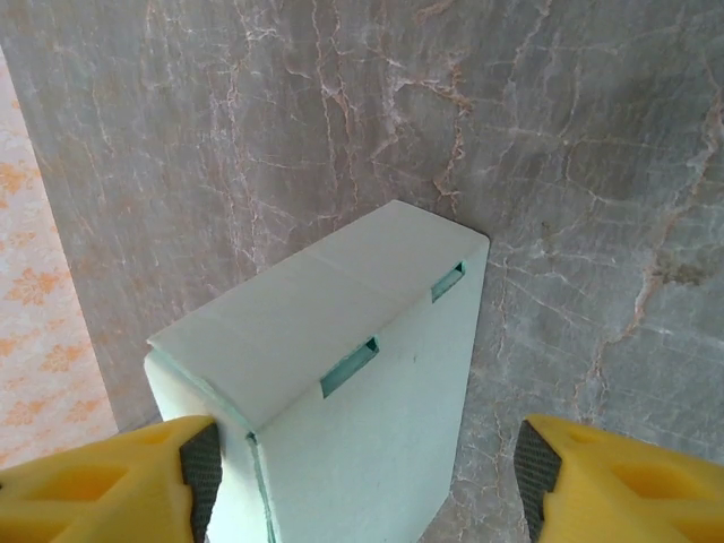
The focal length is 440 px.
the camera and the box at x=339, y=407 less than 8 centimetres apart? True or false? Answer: False
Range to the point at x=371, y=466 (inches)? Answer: About 5 inches
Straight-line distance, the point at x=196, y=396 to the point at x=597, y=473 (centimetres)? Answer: About 7 centimetres
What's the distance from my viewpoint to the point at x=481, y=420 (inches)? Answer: About 7 inches
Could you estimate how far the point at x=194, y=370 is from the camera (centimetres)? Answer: About 9 centimetres
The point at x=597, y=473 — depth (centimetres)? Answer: About 7 centimetres
